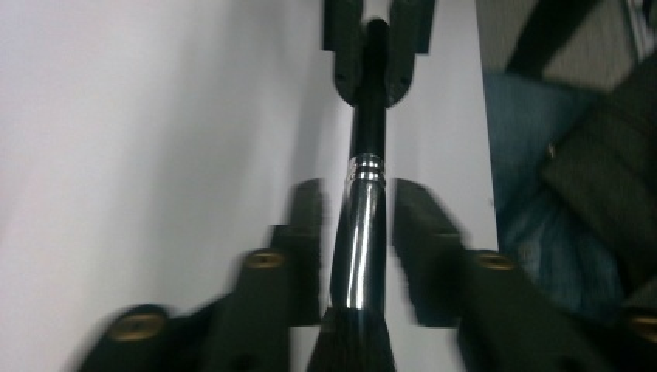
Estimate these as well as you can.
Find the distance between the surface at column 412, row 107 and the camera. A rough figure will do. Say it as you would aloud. Nineteen centimetres
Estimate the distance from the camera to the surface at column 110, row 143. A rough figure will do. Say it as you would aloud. Eighteen centimetres
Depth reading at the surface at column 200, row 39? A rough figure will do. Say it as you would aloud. Twenty centimetres
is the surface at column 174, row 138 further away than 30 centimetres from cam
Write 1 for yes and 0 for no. 0
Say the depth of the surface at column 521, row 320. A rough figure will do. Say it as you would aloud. Five centimetres
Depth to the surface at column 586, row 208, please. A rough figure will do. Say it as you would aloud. Twenty-two centimetres
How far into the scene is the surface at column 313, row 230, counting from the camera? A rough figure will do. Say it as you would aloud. Eight centimetres
